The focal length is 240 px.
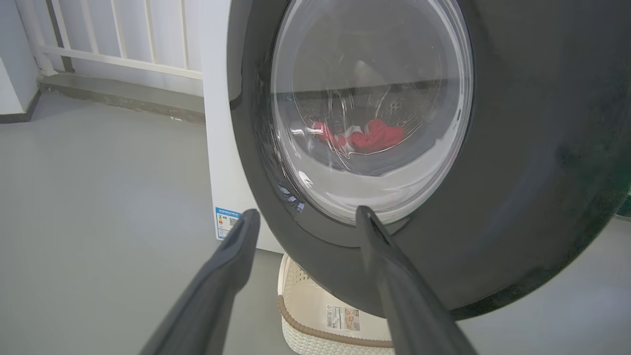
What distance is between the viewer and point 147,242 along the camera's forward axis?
23.28 inches

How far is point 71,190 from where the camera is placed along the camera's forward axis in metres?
0.689

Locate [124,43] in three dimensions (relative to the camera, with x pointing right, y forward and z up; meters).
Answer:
(-0.865, 1.059, 0.590)

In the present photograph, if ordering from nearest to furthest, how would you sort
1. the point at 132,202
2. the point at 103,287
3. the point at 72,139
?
the point at 103,287
the point at 132,202
the point at 72,139

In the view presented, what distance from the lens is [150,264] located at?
1.782 ft

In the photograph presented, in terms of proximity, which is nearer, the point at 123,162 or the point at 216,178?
the point at 216,178

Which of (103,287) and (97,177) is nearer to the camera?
(103,287)

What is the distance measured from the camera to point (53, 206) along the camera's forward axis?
0.627m

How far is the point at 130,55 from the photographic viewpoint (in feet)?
3.574

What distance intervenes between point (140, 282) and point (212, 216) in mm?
237

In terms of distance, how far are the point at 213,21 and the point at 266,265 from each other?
521 mm

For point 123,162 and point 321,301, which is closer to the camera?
point 321,301

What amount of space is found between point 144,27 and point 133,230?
91.9 cm

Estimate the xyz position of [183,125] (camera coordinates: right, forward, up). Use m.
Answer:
(-0.631, 1.153, 0.222)

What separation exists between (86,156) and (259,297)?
838 mm

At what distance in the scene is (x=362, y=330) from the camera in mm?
497

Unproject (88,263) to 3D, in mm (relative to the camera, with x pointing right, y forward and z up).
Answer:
(-502, 515, -203)

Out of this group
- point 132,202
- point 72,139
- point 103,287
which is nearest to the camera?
point 103,287

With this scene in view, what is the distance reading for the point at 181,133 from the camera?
3.535 ft

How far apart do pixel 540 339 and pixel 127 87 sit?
1830 mm

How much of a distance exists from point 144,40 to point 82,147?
0.534 meters

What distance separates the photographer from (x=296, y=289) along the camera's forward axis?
55.6 centimetres

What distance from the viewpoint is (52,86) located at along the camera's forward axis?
114.0cm
